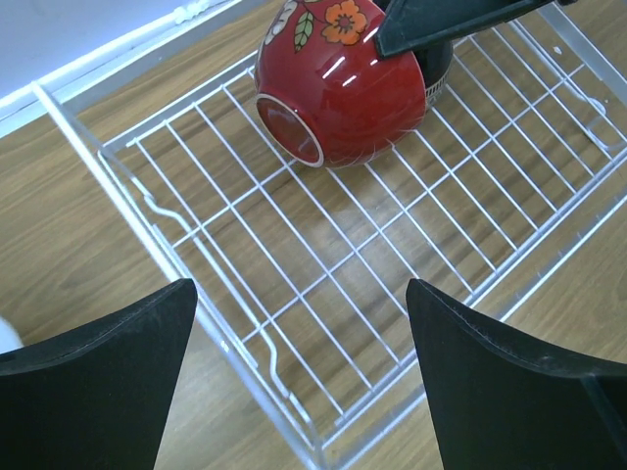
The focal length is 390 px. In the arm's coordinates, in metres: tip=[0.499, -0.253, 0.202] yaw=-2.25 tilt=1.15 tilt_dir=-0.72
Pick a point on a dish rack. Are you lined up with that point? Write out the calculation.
Dish rack: pixel (301, 257)
Going straight down, the gripper lands at: (286, 319)
Gap right in the picture ≈ 0.011 m
Gap up in the picture ≈ 0.051 m
Picture right, in the arm's axes = (cos(yaw), sin(yaw)) = (cos(-2.25), sin(-2.25)) = (-0.628, -0.778)
Picture up, in the arm's axes = (-sin(yaw), cos(yaw)) = (0.778, -0.628)
Move = gap right * picture right + gap up * picture up = 0.011 * (-0.628, -0.778) + 0.051 * (0.778, -0.628) = (0.033, -0.041) m
New position = tip + move = (0.499, -0.253) + (0.033, -0.041) = (0.532, -0.294) m
Distance to move = sqrt(0.033^2 + (-0.041)^2) = 0.053 m
Lined up (within 0.02 m)? 0.053 >= 0.02, so no
